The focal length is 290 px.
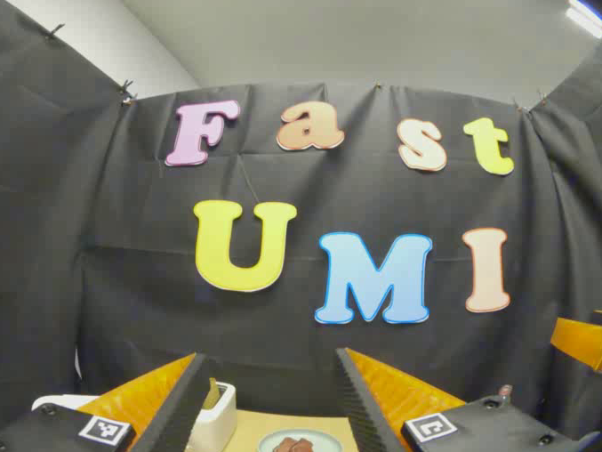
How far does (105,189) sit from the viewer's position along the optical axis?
3.215 ft

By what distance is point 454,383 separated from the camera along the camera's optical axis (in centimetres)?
67.2

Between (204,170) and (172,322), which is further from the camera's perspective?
(204,170)

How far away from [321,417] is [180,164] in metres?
1.16

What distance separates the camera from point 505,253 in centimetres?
74.5

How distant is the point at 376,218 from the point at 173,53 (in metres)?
2.58

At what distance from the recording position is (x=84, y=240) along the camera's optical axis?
0.92 meters

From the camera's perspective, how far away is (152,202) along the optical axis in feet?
3.16

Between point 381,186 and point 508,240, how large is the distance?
1.605 feet

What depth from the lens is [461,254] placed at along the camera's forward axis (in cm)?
78.8

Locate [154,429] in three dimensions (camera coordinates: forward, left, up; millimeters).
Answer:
(62, 47, -79)

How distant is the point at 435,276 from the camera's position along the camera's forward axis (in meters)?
0.80

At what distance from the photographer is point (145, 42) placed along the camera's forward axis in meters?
1.64

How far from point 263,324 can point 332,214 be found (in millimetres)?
455

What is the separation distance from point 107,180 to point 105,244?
1.062 ft

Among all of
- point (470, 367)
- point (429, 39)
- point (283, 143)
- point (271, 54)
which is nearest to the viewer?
point (470, 367)

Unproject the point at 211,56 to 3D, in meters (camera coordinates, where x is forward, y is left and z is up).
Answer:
(2.115, 0.783, 1.813)

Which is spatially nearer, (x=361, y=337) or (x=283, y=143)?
(x=361, y=337)

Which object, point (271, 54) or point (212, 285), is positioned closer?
point (212, 285)

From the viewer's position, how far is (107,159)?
1.02m

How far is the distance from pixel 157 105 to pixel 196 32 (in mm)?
1469

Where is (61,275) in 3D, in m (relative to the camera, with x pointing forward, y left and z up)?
(0.793, 0.916, -0.216)

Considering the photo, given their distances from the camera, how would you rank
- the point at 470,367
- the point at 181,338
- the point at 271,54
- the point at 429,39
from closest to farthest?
the point at 470,367 < the point at 181,338 < the point at 429,39 < the point at 271,54
